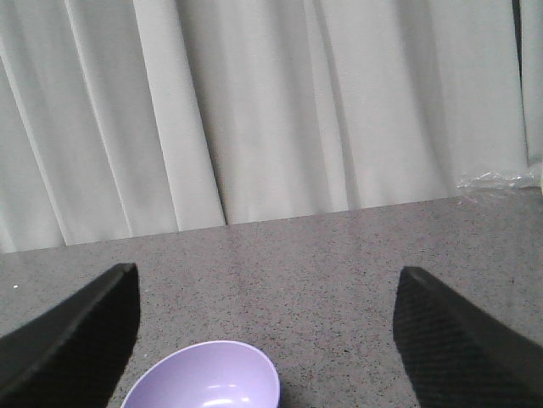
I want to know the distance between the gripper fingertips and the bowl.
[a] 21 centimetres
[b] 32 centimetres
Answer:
b
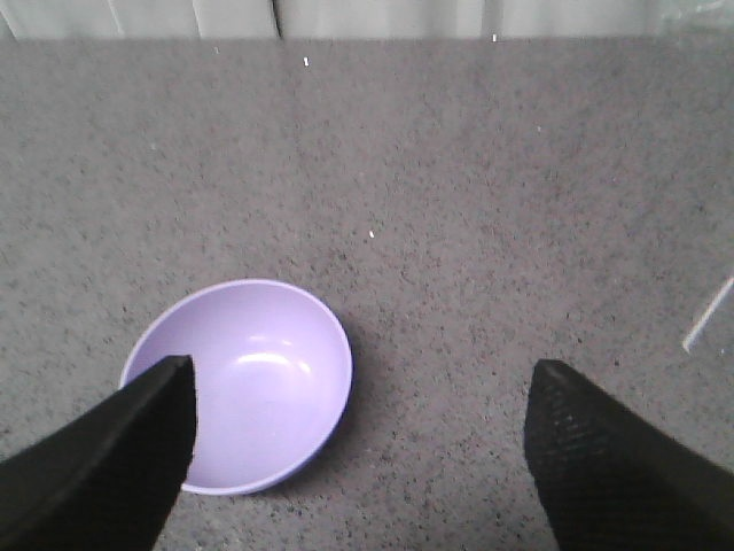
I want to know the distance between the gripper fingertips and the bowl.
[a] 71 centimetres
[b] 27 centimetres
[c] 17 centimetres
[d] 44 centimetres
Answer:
b
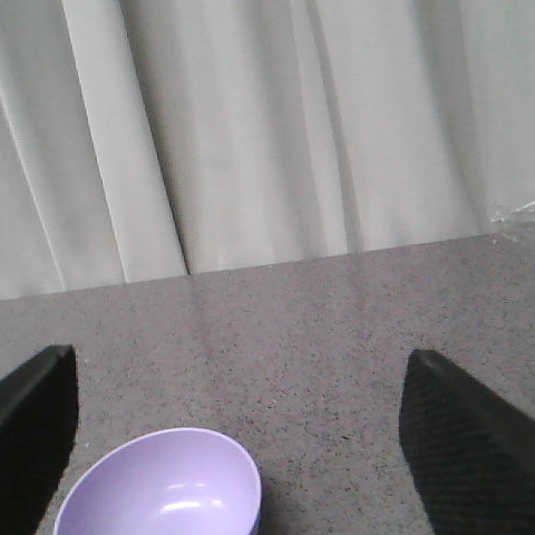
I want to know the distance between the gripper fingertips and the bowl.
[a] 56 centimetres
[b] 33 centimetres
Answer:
b
